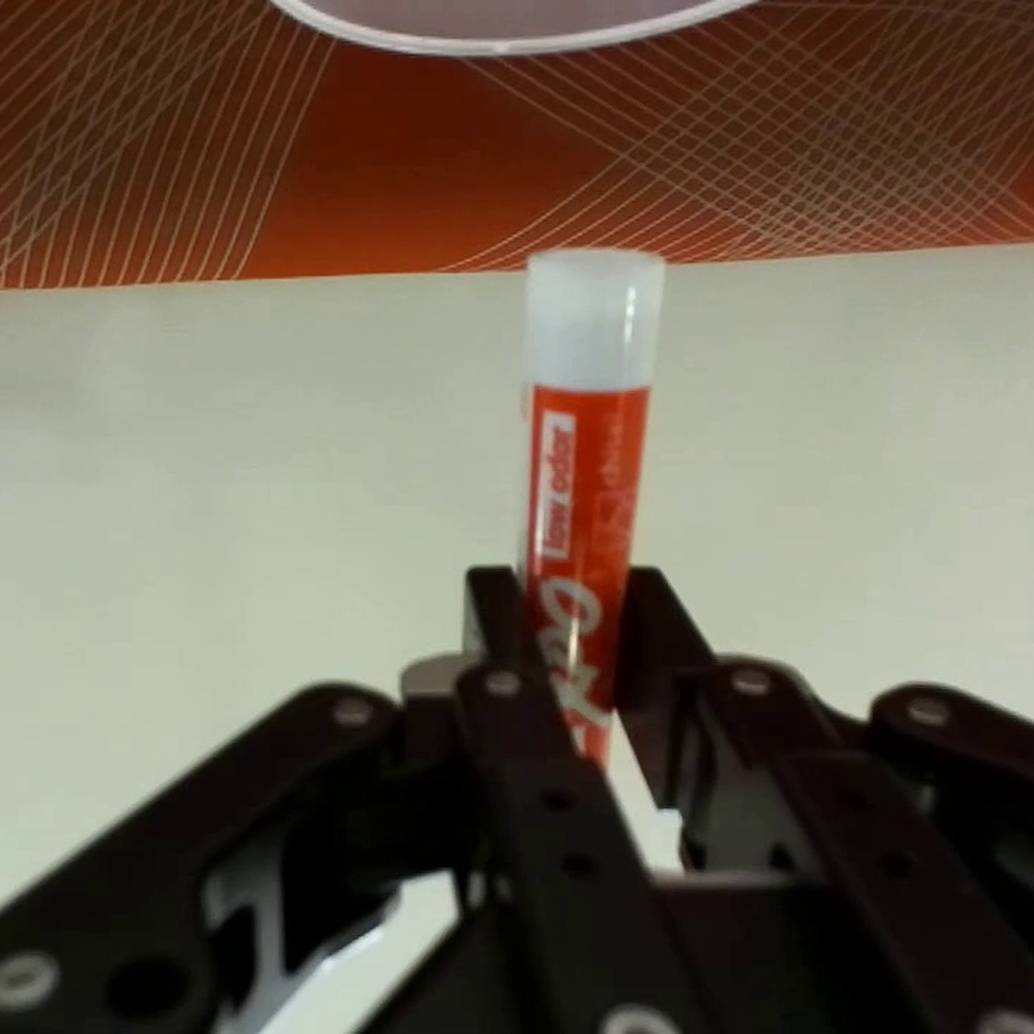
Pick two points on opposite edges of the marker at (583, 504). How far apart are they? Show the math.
Real span ≈ 1.5 cm
Endpoints: (528, 499), (637, 510)
Apparent span = sqrt((637 - 528)^2 + (510 - 499)^2) = 110 px
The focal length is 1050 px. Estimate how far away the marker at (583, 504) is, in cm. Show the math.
Distance = focal length * real span / apparent span = 1050 * 1.5 / 110 = 14.3 cm
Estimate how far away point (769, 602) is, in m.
1.14
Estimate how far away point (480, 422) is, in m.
1.04
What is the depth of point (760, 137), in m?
0.87
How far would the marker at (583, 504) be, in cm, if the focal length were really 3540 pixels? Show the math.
Distance = focal length * real span / apparent span = 3540 * 1.5 / 110 = 48.3 cm
